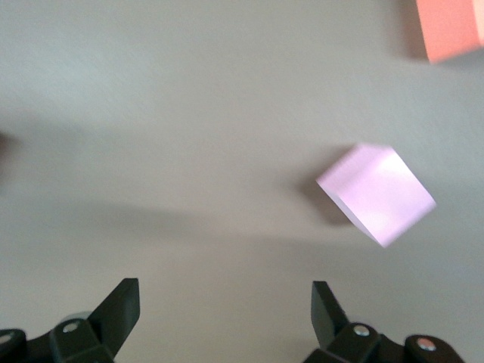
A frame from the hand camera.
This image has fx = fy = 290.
If the photo is cropped starting at the lower edge, would the orange block at column 452, row 23 be removed before the pink block at column 370, row 183?
A: no B: yes
-> A
On a centred gripper, which side is a bumper pad against the orange block at column 452, row 23 least needed, left or right?
A: right B: left
-> B
If the orange block at column 452, row 23 and the pink block at column 370, row 183 swapped places, which one would move rightward in the picture, the orange block at column 452, row 23 or the pink block at column 370, row 183?
A: the pink block B: the orange block
-> A
To bring the pink block at column 370, row 183 to the middle of the view, should the viewport pan left or right?
A: right B: left
-> A
After a quarter turn clockwise of the image, which of the pink block at column 370, row 183 or the orange block at column 452, row 23 lies closer to the left edge?
A: the orange block B: the pink block
-> B
